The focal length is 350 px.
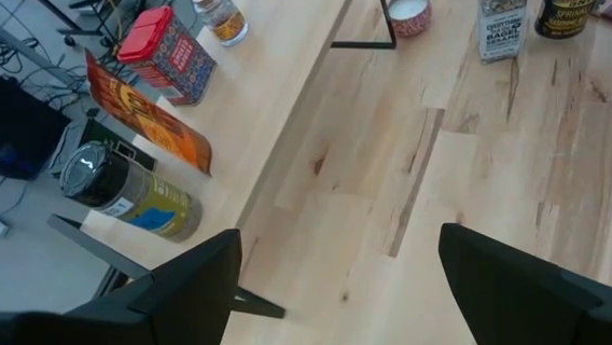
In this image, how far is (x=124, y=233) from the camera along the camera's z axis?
0.348 m

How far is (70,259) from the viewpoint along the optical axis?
169.9 centimetres

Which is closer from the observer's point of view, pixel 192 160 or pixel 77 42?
pixel 192 160

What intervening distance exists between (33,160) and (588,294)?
2.670m

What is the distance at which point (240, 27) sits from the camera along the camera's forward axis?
16.15 inches

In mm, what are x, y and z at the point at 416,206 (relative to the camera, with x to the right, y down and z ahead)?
(125, 39, 393)

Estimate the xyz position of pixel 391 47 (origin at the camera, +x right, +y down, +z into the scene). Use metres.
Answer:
(0.125, -0.181, 0.514)

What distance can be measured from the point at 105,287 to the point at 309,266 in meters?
1.480

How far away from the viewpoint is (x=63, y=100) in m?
2.347

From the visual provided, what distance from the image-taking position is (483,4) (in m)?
0.378

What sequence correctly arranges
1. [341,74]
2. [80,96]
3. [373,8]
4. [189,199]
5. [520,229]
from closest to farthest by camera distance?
[189,199] → [520,229] → [341,74] → [373,8] → [80,96]

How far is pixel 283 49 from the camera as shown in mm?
378

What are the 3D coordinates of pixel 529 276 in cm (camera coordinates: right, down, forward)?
(4.6, 2.2, 7.1)

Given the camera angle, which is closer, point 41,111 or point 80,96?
point 41,111

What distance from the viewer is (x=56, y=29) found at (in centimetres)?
284.0

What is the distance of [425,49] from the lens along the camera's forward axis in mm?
490

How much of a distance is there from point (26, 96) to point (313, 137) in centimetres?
228.5

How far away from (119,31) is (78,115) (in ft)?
2.253

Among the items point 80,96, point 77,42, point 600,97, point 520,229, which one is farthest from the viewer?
point 77,42

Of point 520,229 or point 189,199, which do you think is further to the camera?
point 520,229

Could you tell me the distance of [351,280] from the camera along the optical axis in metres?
0.384

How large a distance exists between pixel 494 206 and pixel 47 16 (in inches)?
151.52

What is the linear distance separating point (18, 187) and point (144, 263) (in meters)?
2.517
